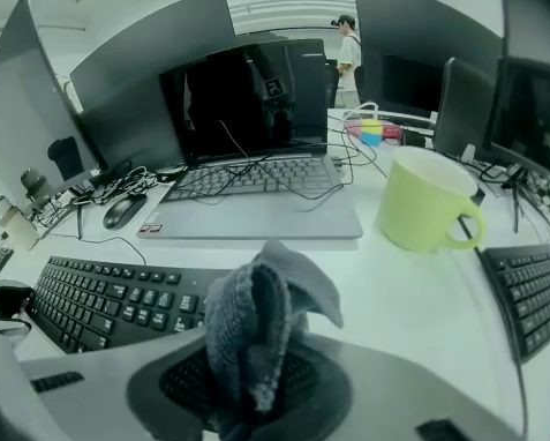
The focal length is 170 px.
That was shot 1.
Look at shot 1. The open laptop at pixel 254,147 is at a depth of 34.3 cm.
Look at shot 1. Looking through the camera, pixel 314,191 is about 25.5 cm away.
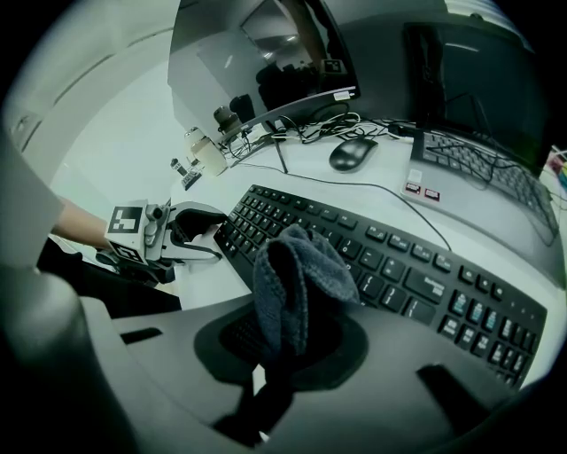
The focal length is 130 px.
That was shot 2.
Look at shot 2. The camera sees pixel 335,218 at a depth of 12.7 cm.
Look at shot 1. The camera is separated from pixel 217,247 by 20.0 cm.
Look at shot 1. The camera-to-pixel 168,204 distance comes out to 26.6 cm.
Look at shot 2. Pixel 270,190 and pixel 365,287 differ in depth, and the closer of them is pixel 365,287.
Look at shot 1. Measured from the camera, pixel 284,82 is 27.1 cm away.
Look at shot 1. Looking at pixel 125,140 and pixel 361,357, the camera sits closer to pixel 361,357.
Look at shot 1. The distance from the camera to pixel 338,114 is 67.1 cm.
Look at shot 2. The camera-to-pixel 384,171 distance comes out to 16.4 cm.
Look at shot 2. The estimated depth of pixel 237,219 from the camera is 21.4 cm.
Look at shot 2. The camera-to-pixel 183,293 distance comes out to 20.1 cm.
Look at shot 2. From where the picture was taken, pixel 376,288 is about 8.2 cm away.
